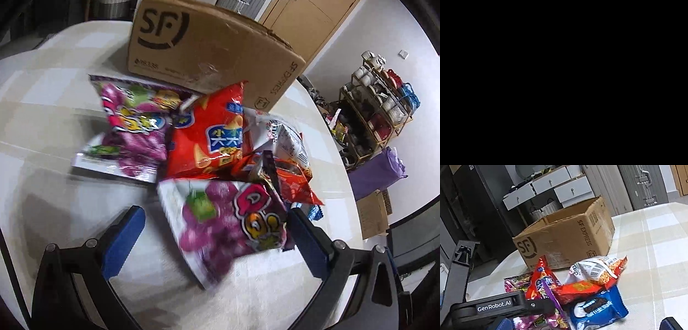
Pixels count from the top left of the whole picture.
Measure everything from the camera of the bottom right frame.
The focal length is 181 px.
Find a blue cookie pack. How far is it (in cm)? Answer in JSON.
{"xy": [597, 312], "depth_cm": 23.9}
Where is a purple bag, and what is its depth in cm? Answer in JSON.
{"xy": [545, 323], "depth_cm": 25.3}
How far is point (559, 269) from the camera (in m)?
0.442
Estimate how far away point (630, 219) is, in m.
0.537
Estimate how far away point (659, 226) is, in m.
0.431
